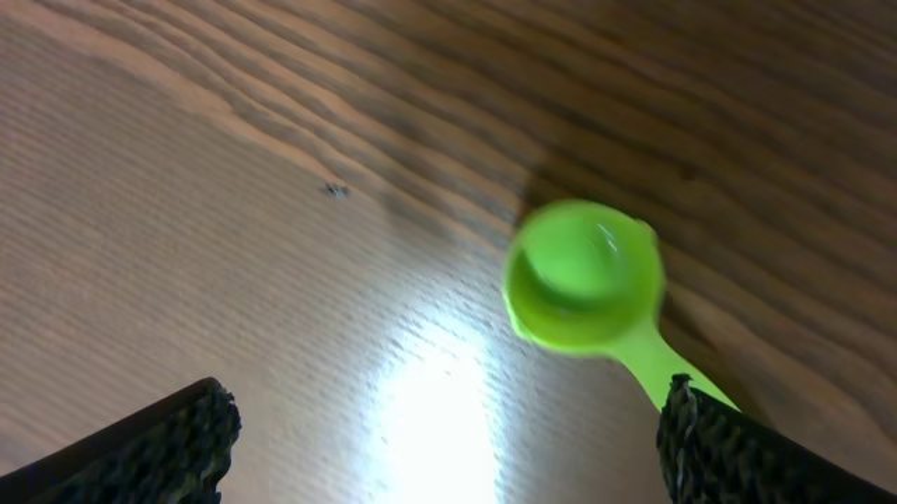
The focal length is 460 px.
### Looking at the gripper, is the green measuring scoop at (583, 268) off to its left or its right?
right

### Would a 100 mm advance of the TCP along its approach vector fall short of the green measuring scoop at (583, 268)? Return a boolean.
false

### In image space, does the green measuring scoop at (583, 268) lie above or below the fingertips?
above

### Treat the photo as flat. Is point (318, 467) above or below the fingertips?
below

